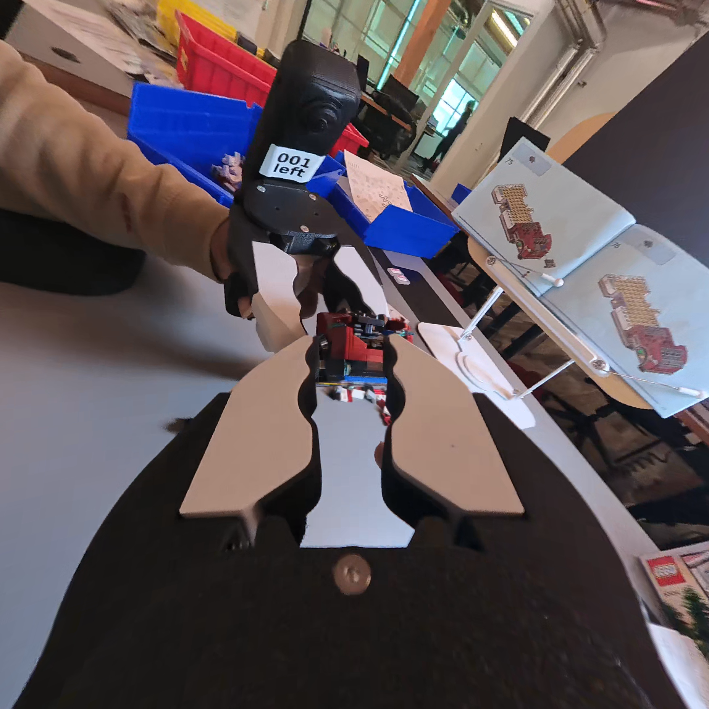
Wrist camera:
Q: Answer this for the image: the open instruction booklet @ (x=580, y=250) closer to the camera than the red cab @ (x=351, y=345)? Write 1 for yes and 0 for no.
A: 0
Q: From where the camera stands, is the surface at (x=697, y=357) or the surface at (x=596, y=226) closer?
A: the surface at (x=697, y=357)
Q: The surface at (x=405, y=286) nearer to the lens than the surface at (x=283, y=296)? Write 1 for yes and 0 for no.
A: 0
Q: Which is at less depth: the surface at (x=597, y=394) or the surface at (x=696, y=226)?
A: the surface at (x=696, y=226)
Q: Now find how far the open instruction booklet @ (x=580, y=250) is from the red cab @ (x=351, y=345).
A: 38.7cm
Q: Taking depth into account, what's the distance between the surface at (x=596, y=226) and the surface at (x=697, y=357)?
A: 17.9cm
Q: how far is the surface at (x=696, y=226) from the surface at (x=374, y=484) in real life
A: 44.1cm
